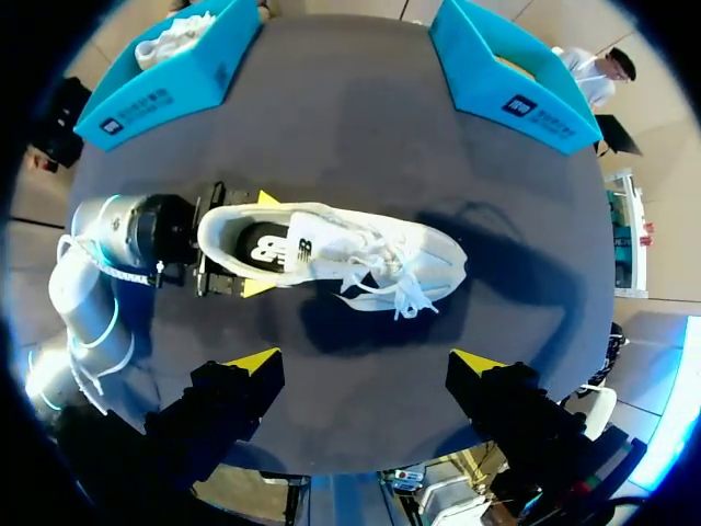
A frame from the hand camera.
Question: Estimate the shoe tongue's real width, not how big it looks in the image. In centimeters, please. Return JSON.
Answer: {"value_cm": 6}

